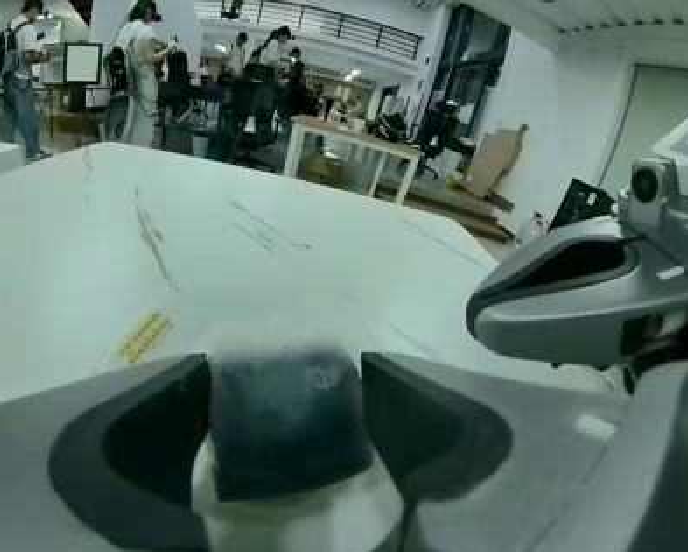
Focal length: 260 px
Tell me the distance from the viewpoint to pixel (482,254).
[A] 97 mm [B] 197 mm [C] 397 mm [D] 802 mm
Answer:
[C]
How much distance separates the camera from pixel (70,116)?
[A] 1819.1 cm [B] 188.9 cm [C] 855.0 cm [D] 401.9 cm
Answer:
[B]
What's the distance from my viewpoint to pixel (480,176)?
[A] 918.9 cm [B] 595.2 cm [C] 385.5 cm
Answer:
[C]
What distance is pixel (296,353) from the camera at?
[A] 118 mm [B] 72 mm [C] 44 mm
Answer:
[A]
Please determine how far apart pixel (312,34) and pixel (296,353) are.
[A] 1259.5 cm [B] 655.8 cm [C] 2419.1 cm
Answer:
[B]
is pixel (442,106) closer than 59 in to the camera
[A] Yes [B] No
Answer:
[B]
